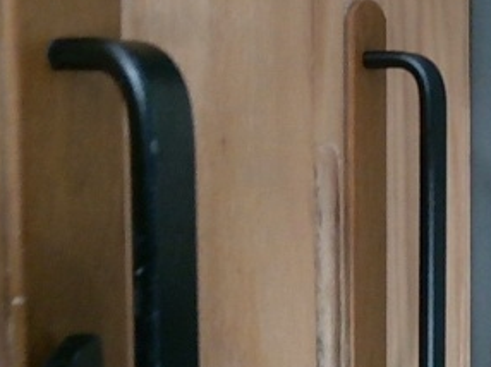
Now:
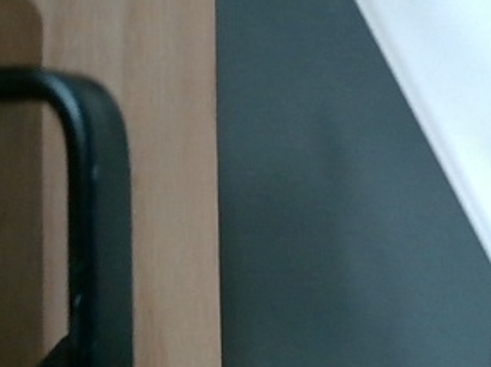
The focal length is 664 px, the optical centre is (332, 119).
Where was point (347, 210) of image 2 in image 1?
out of view
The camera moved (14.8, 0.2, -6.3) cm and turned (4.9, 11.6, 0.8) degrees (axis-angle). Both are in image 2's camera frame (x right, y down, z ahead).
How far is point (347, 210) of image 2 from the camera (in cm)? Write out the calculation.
Match in image 1: out of view, so can't triangulate
Depth: about 39.5 cm
